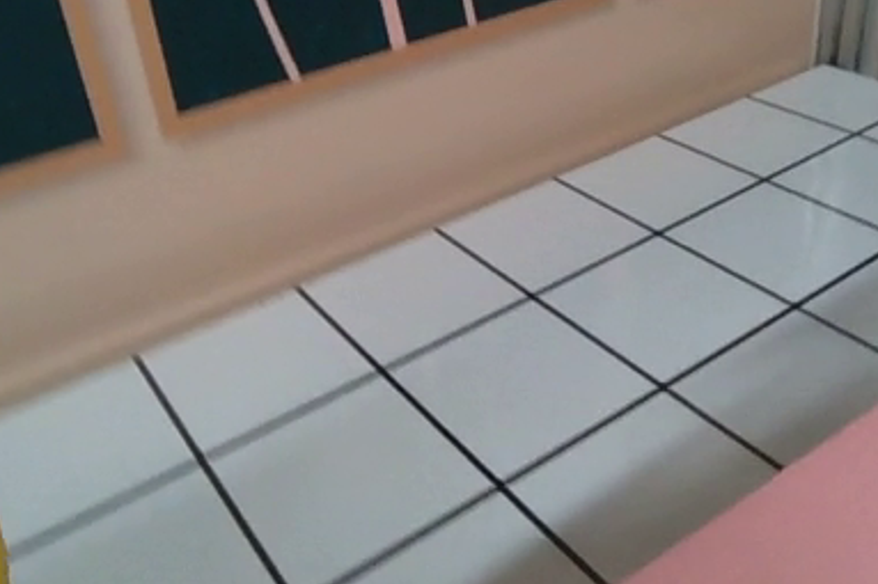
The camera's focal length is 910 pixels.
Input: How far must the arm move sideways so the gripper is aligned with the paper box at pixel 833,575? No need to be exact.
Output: 4 inches right
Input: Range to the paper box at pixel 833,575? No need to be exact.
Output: 8 inches
